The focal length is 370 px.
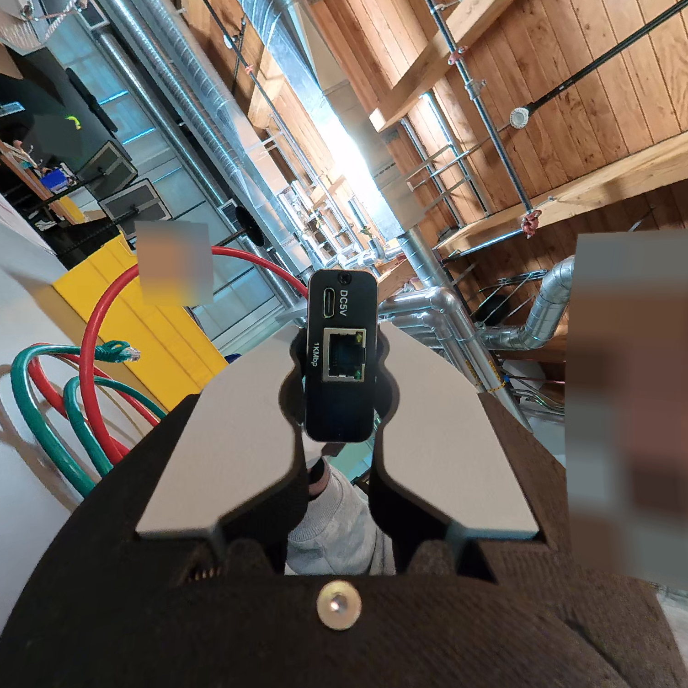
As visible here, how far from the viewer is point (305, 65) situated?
8.749 feet

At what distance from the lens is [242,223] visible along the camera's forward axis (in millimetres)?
3492

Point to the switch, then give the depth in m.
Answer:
[341, 354], 0.112 m

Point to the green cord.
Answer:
[34, 414]

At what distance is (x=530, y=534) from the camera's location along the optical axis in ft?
0.201

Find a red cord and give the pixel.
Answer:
(96, 328)

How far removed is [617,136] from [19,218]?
115.01 inches

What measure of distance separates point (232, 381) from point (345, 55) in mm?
4194

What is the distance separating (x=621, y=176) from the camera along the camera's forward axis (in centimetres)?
204.3

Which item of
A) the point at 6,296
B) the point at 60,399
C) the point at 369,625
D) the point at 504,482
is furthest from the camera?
the point at 6,296

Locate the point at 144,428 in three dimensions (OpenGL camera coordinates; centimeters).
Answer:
(-18.4, -8.0, -33.8)

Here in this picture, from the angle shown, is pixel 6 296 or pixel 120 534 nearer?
pixel 120 534

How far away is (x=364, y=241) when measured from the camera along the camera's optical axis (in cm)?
458.0

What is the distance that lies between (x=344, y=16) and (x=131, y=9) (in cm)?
330.1

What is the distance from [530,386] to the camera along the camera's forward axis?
352.0 centimetres

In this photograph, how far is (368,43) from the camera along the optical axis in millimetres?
3195

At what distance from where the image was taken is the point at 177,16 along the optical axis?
4.341 meters

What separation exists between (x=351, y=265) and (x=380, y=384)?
435.7 cm

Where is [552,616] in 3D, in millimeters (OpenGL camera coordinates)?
(30, -39, -51)

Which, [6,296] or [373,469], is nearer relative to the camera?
[373,469]
